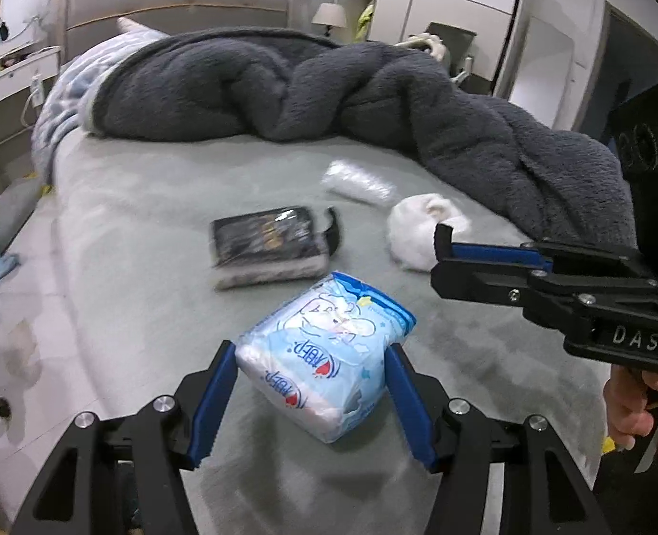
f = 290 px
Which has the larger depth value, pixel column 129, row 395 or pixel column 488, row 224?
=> pixel column 488, row 224
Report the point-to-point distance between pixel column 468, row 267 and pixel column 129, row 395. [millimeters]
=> 187
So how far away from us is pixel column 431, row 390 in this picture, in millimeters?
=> 83
